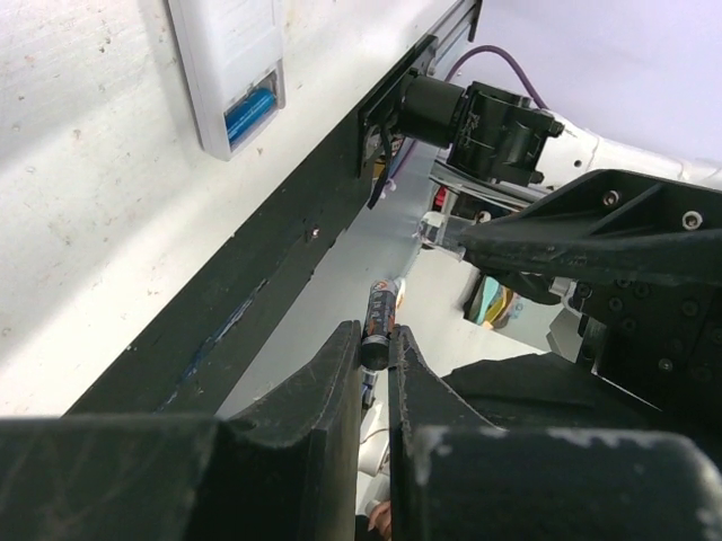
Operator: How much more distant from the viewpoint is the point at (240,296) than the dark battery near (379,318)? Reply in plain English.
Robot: 18.4 centimeters.
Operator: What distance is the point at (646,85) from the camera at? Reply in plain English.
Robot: 65.9 centimeters or so.
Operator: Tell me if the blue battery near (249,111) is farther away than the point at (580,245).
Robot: yes
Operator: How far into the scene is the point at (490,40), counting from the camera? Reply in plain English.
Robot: I'd say 71.6 centimeters.
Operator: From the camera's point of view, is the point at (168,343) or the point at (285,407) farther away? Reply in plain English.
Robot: The point at (168,343) lies farther out.
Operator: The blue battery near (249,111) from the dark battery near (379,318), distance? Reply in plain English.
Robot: Around 14.5 centimeters.
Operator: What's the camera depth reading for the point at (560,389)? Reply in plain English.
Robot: It's roughly 17.2 centimeters from the lens.
